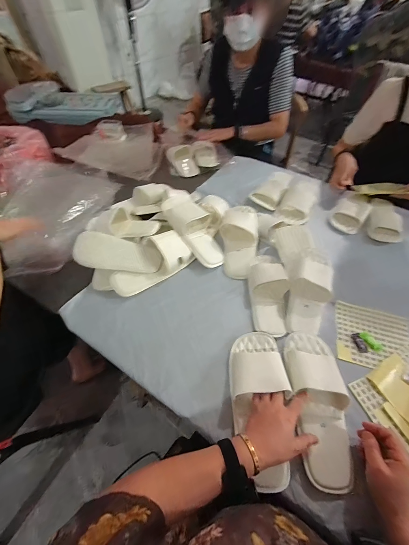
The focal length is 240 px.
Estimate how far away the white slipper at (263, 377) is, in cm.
45.9
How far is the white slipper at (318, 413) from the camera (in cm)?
46.4
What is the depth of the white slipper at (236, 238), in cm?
71.9
